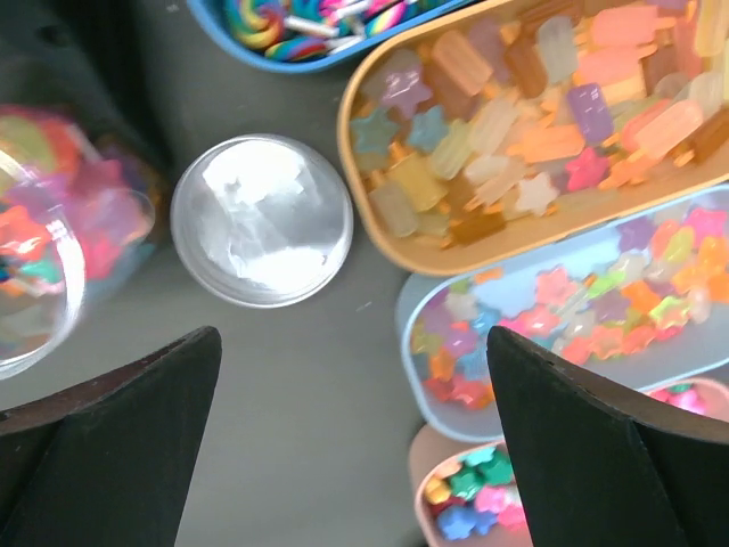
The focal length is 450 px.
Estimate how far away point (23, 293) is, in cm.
13.1
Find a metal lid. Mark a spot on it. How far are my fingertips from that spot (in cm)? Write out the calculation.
Where the fingertips would meet: pixel (353, 338), depth ~ 14.9 cm
Metal lid: pixel (262, 207), depth ~ 22.8 cm
Forward = object depth - fingertip depth = 22.8 - 14.9 = 7.9 cm
Right of the fingertips ~ -4.8 cm
Down from the fingertips ~ -5.6 cm
Distance = sqrt(forward**2 + right**2 + down**2) = sqrt(7.9**2 + (-4.8)**2 + (-5.6)**2) = 10.8 cm
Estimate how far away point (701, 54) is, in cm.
19.4
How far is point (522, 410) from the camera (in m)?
0.12
